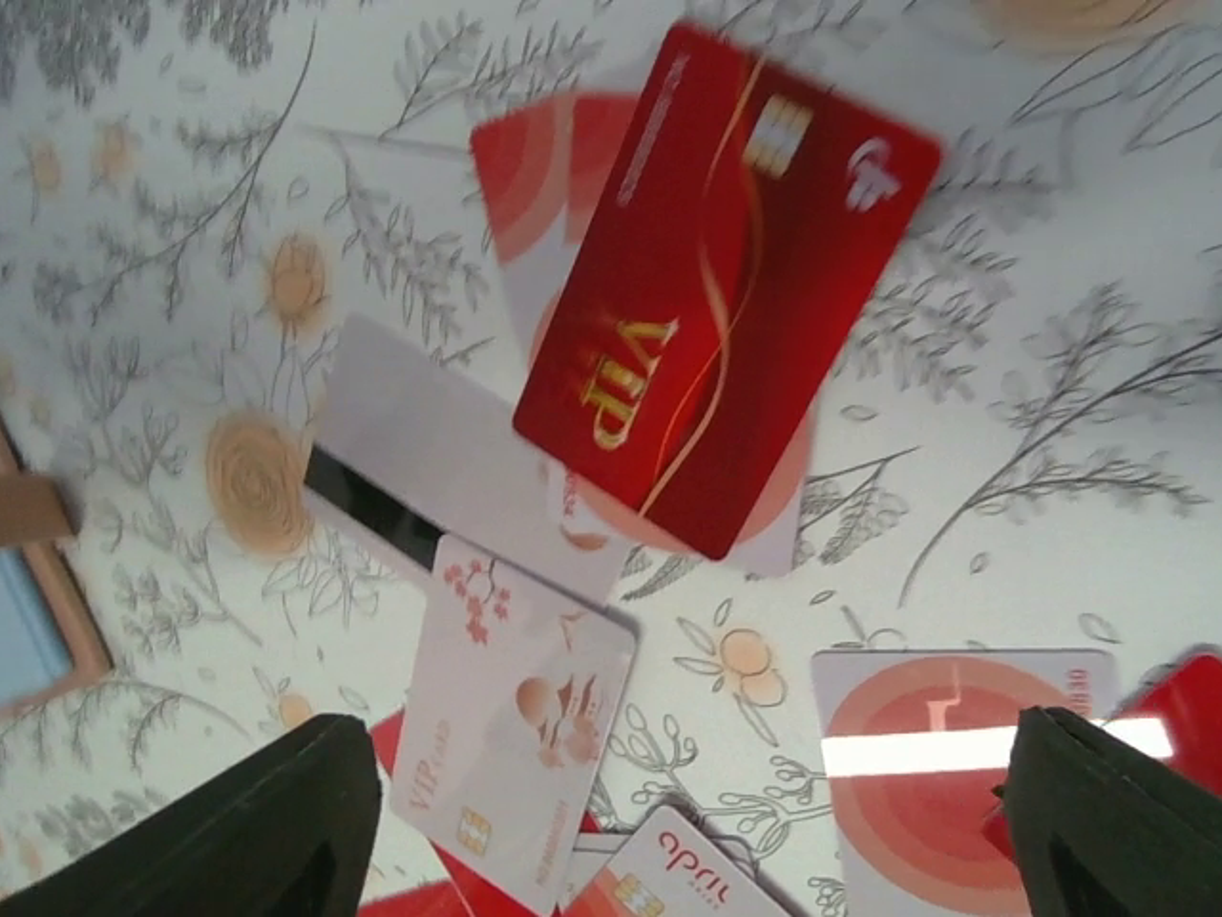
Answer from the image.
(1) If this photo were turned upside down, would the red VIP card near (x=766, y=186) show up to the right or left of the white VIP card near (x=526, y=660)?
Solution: Left.
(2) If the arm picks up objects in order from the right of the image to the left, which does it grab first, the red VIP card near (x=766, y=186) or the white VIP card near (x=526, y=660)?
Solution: The red VIP card.
